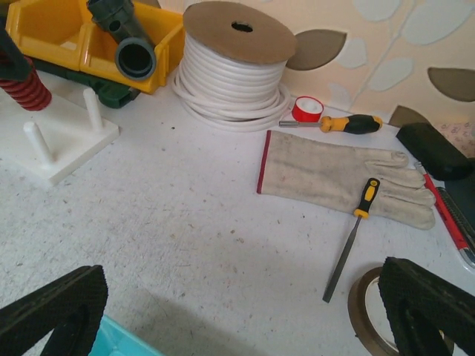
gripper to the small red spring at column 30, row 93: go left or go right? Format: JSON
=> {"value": "left"}
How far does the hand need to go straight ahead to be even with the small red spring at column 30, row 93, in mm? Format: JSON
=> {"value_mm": 192}
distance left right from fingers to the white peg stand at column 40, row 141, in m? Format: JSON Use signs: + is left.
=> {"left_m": 0.217}
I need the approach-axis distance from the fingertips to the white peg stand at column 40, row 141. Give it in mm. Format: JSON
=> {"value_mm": 220}
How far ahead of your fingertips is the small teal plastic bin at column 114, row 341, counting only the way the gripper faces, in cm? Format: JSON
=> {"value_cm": 7.1}
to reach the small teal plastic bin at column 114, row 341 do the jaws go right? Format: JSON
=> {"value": false}
